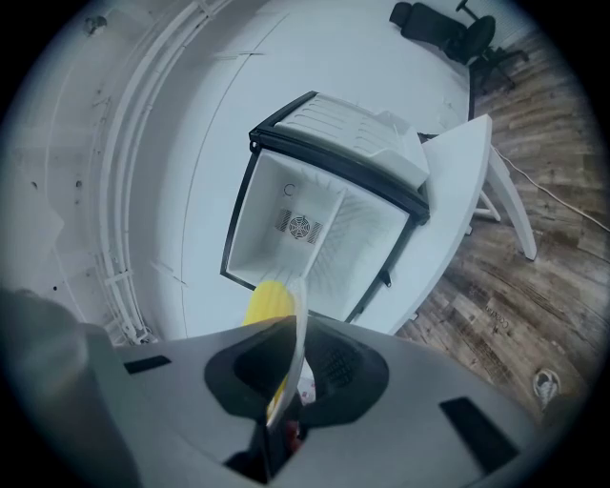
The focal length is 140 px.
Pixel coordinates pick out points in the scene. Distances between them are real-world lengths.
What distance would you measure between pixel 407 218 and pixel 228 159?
1.162 m

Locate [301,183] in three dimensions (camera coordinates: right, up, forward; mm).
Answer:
(-4, 230, 514)

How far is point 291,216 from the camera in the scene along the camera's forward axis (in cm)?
55.5

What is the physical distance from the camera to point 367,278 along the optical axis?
39.2 cm

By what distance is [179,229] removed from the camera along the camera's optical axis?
1.119 m

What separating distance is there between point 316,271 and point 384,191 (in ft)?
1.345

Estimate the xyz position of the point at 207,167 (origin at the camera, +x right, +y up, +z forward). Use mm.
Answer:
(-754, 616, 939)

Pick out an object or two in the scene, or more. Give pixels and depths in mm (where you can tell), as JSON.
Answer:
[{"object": "corn", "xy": [268, 304]}, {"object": "fridge", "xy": [314, 224], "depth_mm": 552}, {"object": "plate", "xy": [302, 318]}]

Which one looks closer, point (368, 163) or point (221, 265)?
point (368, 163)

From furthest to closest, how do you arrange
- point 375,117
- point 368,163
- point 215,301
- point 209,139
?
point 215,301 > point 209,139 > point 375,117 > point 368,163

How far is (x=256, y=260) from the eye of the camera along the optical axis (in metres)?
0.542

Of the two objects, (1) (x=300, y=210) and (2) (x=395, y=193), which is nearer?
(2) (x=395, y=193)

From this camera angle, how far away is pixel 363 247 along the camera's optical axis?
51.2 cm

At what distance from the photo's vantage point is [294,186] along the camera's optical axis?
52.2 centimetres

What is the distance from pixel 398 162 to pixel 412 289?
28.0cm

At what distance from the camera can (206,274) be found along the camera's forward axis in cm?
121.6

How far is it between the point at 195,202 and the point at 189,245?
1.374ft

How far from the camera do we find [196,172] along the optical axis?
3.134ft
